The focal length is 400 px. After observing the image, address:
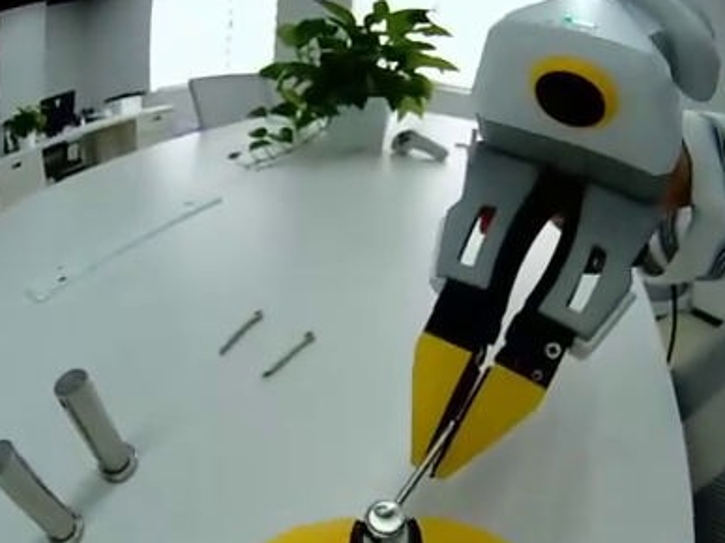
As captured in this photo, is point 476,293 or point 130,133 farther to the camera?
point 130,133

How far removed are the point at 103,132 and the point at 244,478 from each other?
12.298 ft

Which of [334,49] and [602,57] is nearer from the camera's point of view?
[602,57]

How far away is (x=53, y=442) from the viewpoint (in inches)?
6.89

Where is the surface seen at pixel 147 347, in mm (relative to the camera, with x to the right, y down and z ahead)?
(-161, 50, 261)

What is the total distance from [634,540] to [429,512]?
12.1cm

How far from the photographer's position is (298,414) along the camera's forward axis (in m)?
0.217

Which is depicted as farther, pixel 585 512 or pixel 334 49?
pixel 334 49

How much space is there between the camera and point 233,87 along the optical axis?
1.335 m

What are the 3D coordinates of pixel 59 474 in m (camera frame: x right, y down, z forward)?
(-0.180, 0.105, 0.157)

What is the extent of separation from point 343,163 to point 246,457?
0.645 m

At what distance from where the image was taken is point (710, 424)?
220mm

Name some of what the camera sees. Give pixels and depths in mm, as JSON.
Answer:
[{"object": "potted plant", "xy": [349, 55], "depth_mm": 750}]

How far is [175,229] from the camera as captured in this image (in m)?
0.453

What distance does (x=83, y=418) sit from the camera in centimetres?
14.3

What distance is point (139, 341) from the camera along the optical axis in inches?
10.45

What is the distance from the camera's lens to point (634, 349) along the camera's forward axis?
0.293 metres

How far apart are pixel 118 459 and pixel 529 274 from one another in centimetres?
39.8
